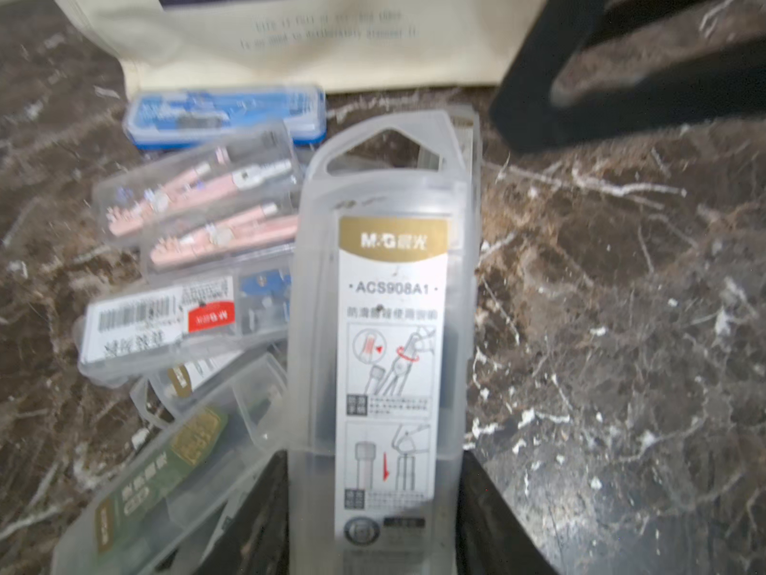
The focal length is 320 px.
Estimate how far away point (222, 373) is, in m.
0.172
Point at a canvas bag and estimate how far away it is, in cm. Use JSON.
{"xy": [340, 44], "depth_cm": 26.1}
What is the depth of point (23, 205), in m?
0.239
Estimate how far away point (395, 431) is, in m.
0.074
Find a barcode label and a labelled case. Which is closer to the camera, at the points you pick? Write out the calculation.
Barcode label: at (148, 310), depth: about 16.9 cm
Labelled case: at (426, 196), depth: about 6.9 cm
Compare the depths: 6.9 < 16.9
Closer: labelled case
